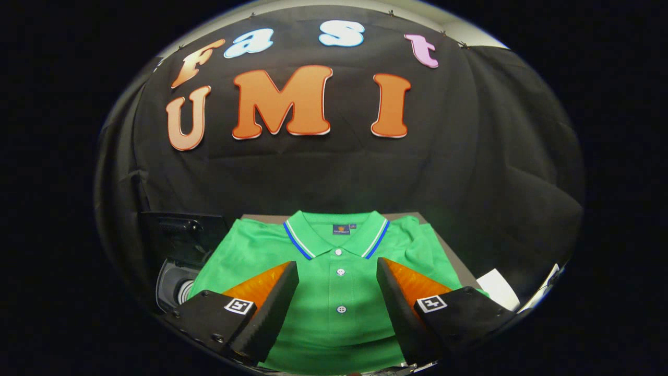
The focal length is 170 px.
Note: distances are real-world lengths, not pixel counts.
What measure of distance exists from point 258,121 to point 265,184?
0.963 feet

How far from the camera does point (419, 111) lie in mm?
571

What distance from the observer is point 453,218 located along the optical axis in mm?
838

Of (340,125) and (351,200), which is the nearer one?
(340,125)

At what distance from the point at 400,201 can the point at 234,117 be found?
0.84 m

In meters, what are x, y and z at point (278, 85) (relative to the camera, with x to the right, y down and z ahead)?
(-0.228, -0.452, 0.482)

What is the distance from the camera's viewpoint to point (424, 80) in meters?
0.50

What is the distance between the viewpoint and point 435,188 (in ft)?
2.41

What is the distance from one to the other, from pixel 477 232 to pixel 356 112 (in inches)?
38.45

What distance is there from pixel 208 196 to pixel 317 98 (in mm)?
711

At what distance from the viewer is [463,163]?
2.265ft

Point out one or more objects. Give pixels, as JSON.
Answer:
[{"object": "open washing machine", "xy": [175, 282]}, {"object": "folded green polo shirt", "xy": [339, 292]}]

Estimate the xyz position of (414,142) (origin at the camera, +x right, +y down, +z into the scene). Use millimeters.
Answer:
(319, -230, 631)

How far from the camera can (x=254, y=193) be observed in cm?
66.6

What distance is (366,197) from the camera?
2.376ft

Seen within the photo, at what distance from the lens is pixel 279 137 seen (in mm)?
580

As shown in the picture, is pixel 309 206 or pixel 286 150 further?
pixel 309 206
